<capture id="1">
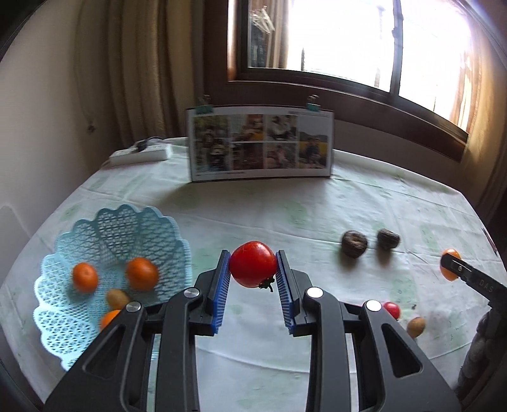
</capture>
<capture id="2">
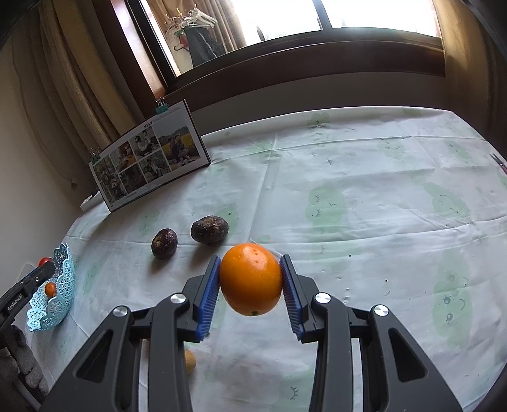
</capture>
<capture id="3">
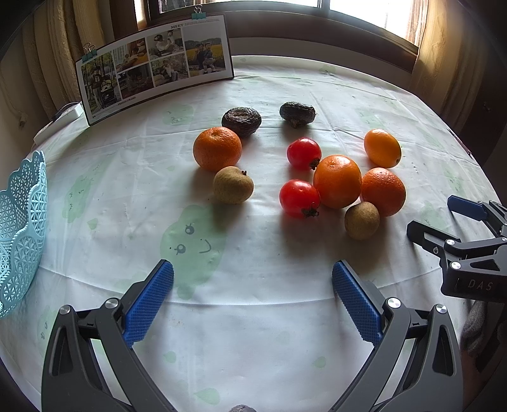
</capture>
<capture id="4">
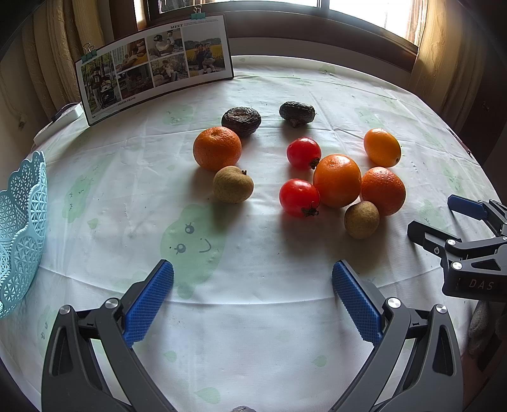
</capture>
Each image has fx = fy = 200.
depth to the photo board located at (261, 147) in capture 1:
14.0 in
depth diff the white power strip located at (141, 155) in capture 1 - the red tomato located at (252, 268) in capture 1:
12.9 in
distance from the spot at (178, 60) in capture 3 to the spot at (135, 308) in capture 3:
14.3 in
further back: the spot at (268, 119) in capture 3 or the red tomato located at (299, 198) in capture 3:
the spot at (268, 119) in capture 3
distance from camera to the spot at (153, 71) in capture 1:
20.1 in
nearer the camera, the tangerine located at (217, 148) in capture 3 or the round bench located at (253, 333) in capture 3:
the round bench
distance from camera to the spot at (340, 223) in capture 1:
11.1 in
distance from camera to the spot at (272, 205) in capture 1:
12.4 in
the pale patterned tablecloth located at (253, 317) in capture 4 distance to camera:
3.8 in
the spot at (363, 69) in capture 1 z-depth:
24.4 in
